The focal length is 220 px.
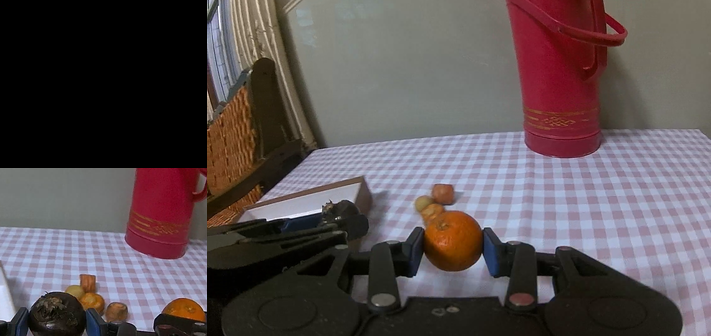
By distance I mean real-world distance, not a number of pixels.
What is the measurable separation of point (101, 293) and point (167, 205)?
0.739 feet

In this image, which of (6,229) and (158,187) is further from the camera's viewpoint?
(6,229)

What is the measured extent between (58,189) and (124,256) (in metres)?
0.235

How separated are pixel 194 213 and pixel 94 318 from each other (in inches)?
22.21

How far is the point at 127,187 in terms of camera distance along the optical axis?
0.542m

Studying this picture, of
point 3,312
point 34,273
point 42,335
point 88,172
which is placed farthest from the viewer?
point 88,172

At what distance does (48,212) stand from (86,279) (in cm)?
29.1

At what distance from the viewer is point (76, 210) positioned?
55.5 cm

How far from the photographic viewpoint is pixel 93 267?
40.1 centimetres

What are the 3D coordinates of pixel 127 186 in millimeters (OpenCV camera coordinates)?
(65, -165, 542)

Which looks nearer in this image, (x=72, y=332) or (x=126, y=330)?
(x=126, y=330)

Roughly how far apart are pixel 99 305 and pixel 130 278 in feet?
0.387

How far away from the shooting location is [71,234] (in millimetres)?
516

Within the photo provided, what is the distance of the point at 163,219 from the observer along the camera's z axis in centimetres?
43.8

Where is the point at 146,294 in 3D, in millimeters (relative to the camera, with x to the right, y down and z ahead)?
(72, 68, 351)

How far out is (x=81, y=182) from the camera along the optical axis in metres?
0.525

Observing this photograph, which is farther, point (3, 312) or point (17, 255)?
point (17, 255)

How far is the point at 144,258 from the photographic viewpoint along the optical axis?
1.500ft

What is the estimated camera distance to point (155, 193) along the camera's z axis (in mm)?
426

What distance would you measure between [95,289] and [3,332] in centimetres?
23.9

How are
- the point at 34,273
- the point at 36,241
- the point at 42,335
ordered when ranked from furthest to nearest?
the point at 36,241 > the point at 34,273 > the point at 42,335

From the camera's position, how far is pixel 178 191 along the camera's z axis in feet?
1.343

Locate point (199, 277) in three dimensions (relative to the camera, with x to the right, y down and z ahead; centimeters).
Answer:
(19.9, 4.9, 42.1)
